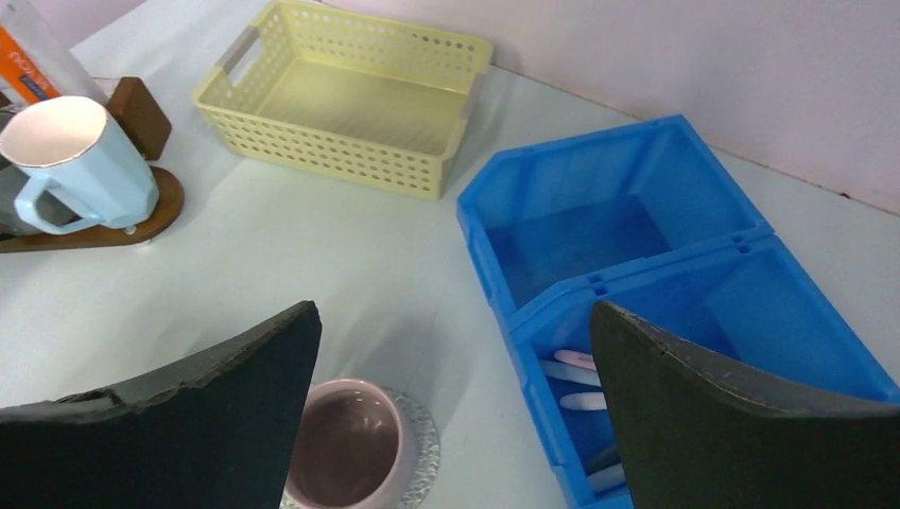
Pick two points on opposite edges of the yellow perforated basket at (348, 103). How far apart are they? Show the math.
Actual size: about 29.6 cm
Edges: (217, 62), (466, 122)
Size in pixels = sqrt((466 - 217)^2 + (122 - 62)^2) = 256 px
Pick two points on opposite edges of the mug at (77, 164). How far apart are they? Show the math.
Actual size: about 11.6 cm
Edges: (59, 97), (93, 224)
Size in pixels = sqrt((93 - 59)^2 + (224 - 97)^2) = 131 px
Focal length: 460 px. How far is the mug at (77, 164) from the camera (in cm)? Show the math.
Distance = focal length * actual size / size in pixels = 460 * 11.6 / 131 = 40.7 cm
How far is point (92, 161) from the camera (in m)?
0.384
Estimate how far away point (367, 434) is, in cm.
38.9
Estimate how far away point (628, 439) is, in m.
0.117
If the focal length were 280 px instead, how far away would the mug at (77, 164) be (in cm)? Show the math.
Distance = focal length * actual size / size in pixels = 280 * 11.6 / 131 = 24.8 cm
